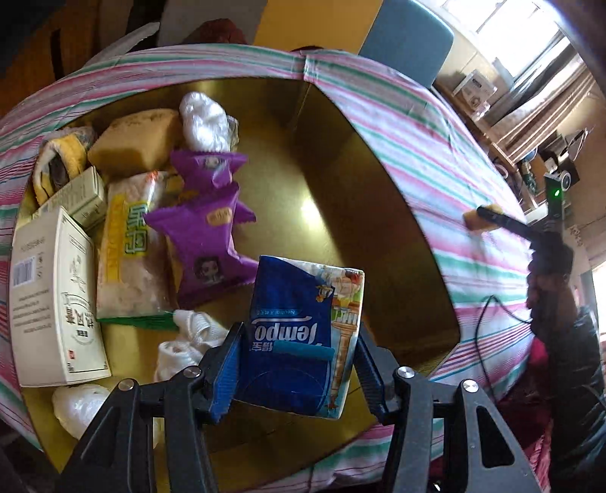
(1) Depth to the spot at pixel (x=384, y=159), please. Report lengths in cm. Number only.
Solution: 25.7
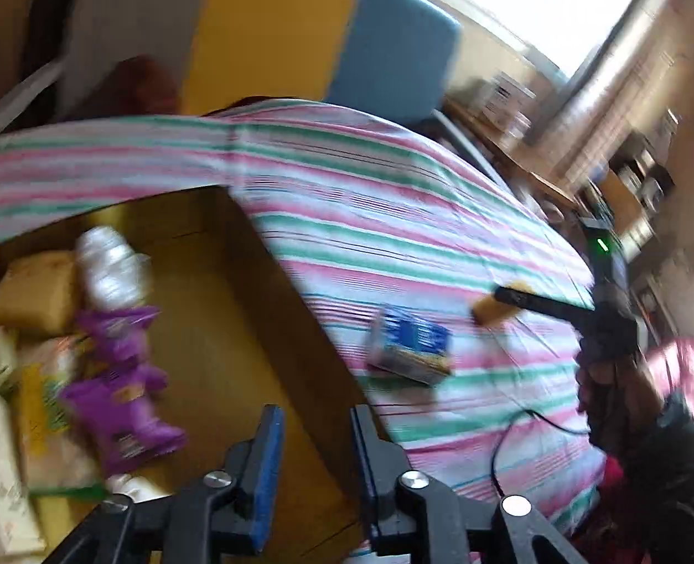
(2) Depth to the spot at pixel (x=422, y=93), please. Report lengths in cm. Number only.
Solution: 93.8
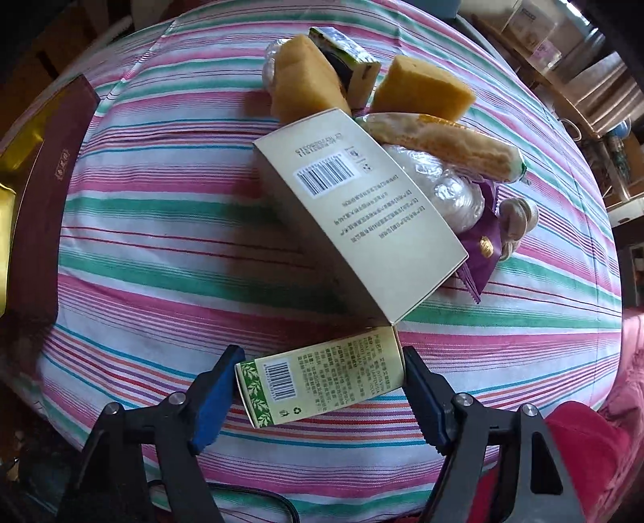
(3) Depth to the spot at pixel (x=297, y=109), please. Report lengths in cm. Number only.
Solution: 10.2
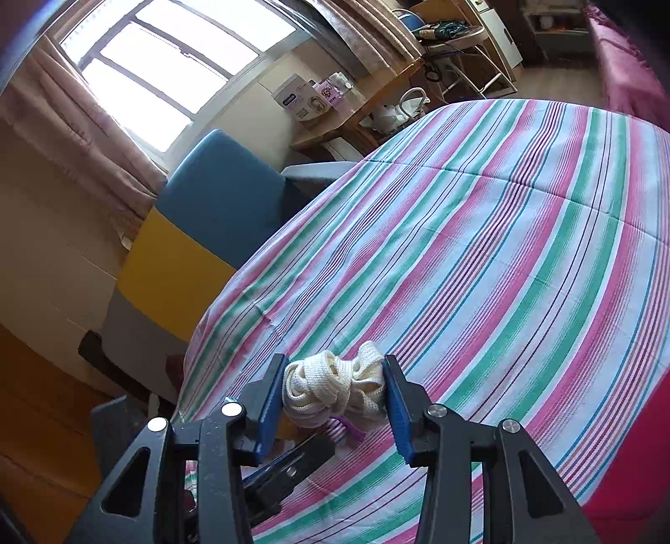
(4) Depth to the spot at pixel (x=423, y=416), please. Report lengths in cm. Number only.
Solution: 7.3
